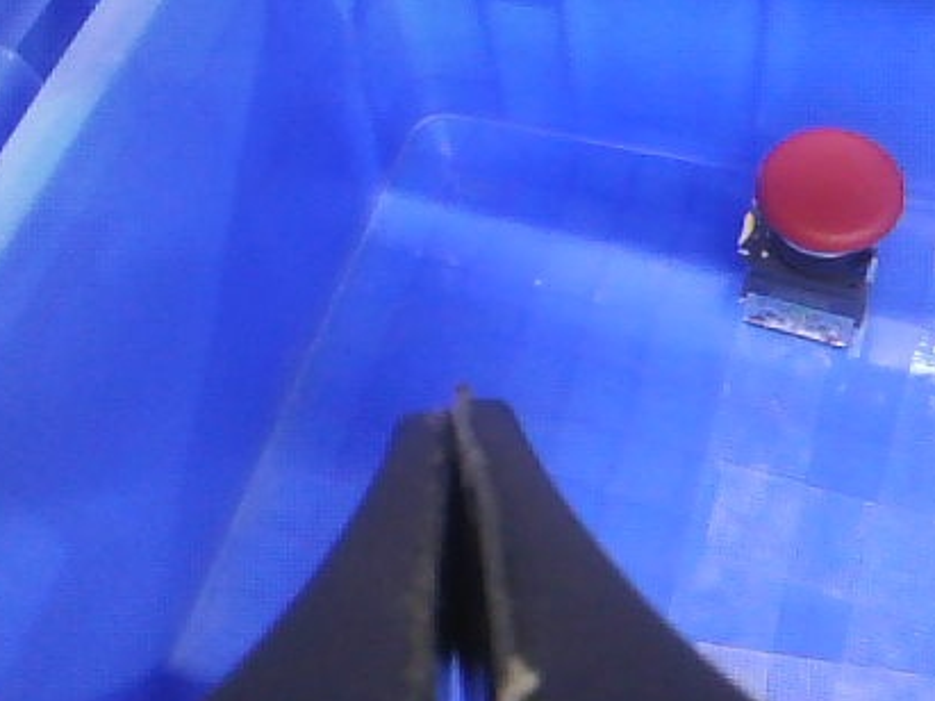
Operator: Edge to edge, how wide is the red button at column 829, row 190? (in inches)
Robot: About 1.4 in, judging by the image.
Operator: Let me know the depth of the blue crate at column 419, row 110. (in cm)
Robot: I'd say 41.0 cm.
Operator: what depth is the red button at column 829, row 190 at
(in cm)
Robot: Approximately 29.3 cm.
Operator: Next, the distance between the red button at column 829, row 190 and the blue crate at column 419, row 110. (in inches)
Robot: That's roughly 6.4 in.
